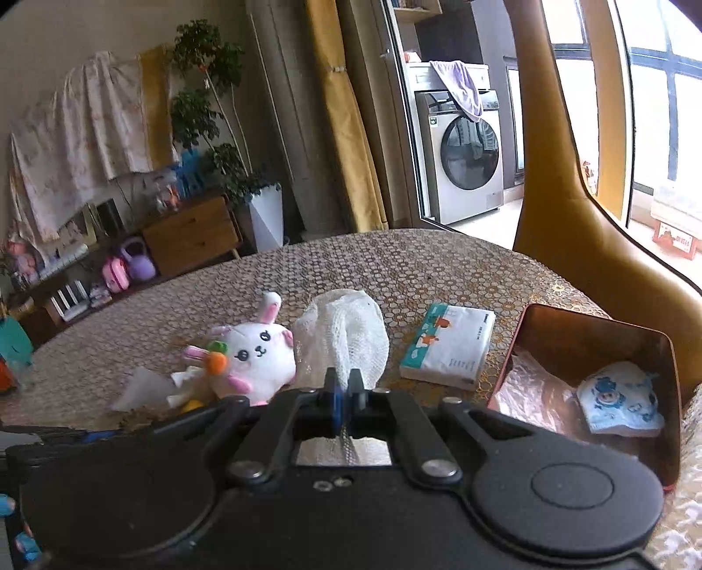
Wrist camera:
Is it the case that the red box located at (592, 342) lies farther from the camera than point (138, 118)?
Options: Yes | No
No
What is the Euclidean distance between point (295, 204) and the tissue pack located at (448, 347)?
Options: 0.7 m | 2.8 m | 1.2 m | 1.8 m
1.8 m
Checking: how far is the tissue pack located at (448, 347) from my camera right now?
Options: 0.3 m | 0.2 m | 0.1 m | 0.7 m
0.3 m
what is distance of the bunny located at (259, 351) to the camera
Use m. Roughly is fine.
0.3 m
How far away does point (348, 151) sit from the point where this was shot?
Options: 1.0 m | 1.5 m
1.5 m
